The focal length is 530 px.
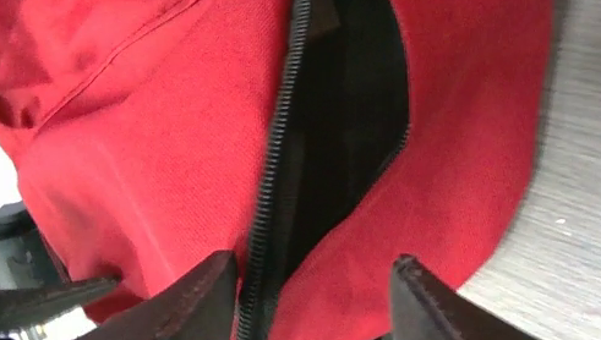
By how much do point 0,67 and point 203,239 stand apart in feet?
0.622

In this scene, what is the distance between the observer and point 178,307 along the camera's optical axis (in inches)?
3.87

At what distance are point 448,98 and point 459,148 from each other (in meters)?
0.024

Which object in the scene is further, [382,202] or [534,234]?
[534,234]

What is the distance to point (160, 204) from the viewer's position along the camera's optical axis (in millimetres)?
179

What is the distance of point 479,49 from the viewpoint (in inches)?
6.36

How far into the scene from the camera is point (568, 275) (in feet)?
0.726

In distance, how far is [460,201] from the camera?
0.617 ft

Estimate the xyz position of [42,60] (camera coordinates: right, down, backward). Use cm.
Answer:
(-12.7, -5.4, -26.7)

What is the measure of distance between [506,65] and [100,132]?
0.153 metres

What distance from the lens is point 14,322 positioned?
0.285 metres

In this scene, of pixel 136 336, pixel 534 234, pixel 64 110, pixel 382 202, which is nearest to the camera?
pixel 136 336

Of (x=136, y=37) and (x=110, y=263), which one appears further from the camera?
(x=110, y=263)

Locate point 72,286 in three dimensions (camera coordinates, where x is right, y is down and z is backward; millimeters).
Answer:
(-125, 65, -293)

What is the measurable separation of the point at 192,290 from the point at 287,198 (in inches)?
1.97

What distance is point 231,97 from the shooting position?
0.154 m

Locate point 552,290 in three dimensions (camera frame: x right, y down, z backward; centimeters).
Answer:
(11.2, 5.4, -22.8)

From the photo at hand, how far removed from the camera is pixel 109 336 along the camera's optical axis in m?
0.085

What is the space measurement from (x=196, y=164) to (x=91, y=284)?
0.556ft

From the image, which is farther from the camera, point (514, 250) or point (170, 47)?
point (514, 250)

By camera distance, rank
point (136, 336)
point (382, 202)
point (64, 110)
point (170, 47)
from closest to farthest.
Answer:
point (136, 336)
point (382, 202)
point (170, 47)
point (64, 110)

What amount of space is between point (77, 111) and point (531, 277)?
0.223m

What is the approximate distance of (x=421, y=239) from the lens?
18.2 cm
